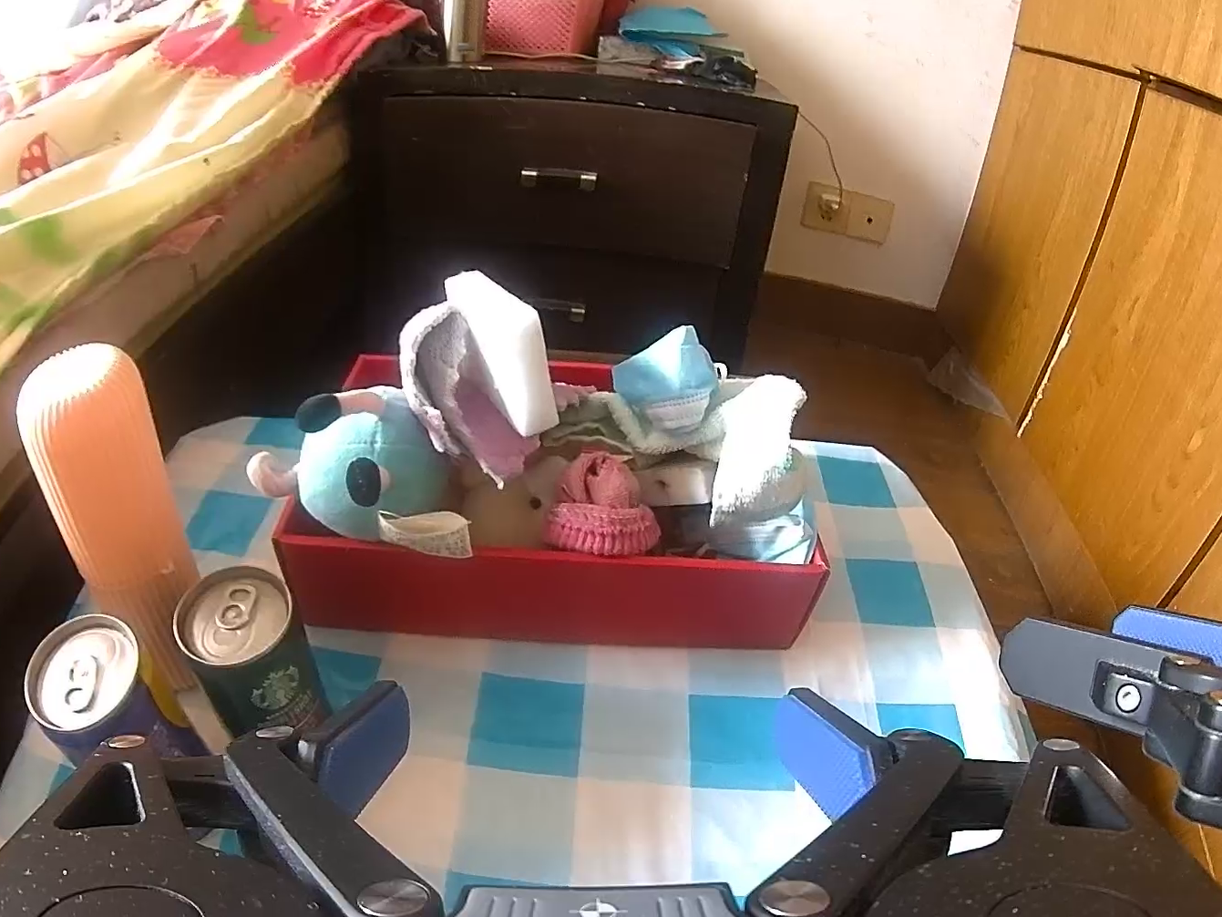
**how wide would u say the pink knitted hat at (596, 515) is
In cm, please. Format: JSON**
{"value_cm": 4.8}

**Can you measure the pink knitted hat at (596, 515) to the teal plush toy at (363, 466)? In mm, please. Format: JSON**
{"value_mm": 115}

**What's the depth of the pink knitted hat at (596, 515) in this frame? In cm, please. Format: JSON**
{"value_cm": 32.0}

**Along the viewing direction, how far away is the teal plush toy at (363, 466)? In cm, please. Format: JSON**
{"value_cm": 24.8}

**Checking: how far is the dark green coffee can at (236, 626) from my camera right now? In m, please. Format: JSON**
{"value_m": 0.243}

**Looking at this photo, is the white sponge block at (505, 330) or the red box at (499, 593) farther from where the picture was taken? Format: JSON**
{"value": "red box"}

